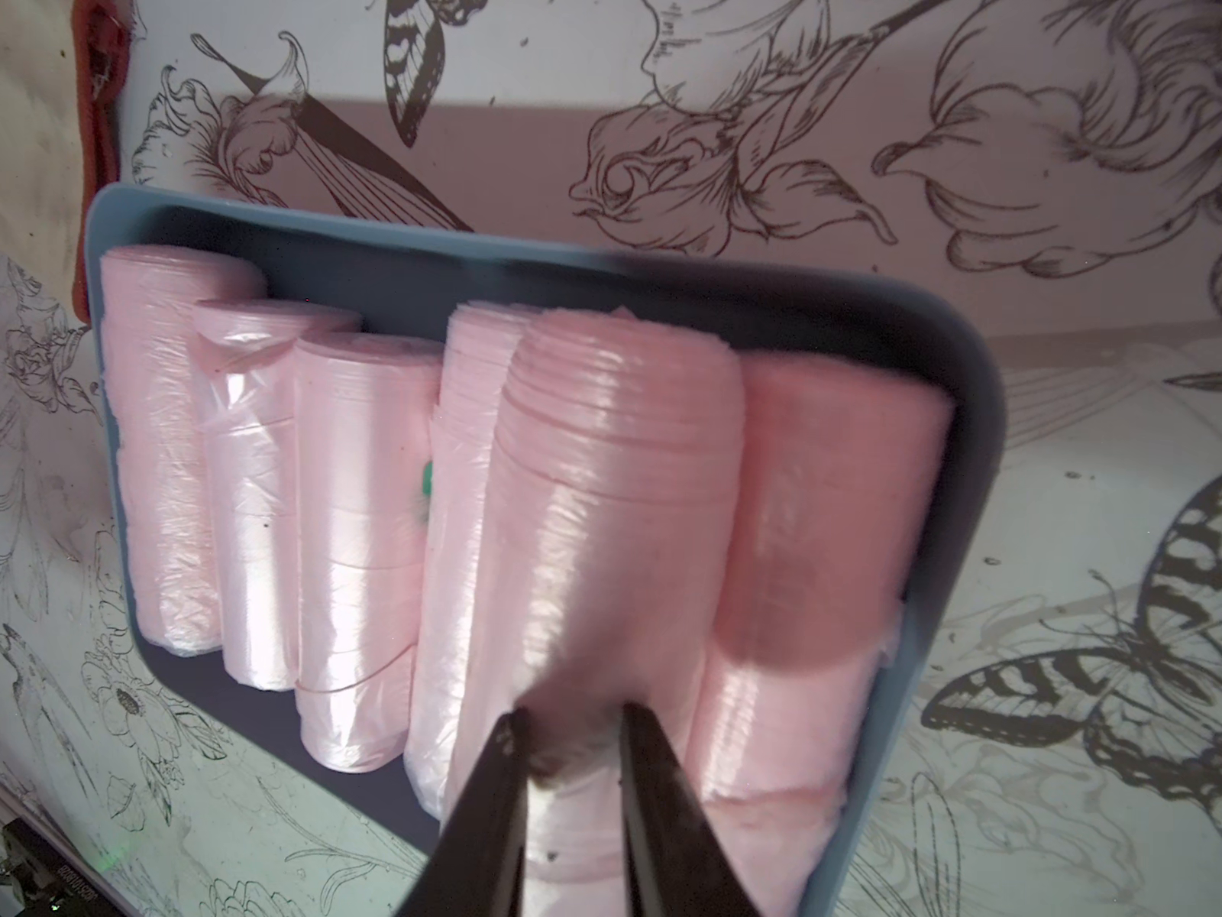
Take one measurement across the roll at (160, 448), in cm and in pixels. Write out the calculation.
Real size ≈ 13.8 cm
Edge pixels: (138, 628), (186, 249)
Apparent size = √((186 - 138)² + (628 - 249)²) = 382 px
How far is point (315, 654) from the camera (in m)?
0.162
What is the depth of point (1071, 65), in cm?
10.5
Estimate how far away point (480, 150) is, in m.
0.159
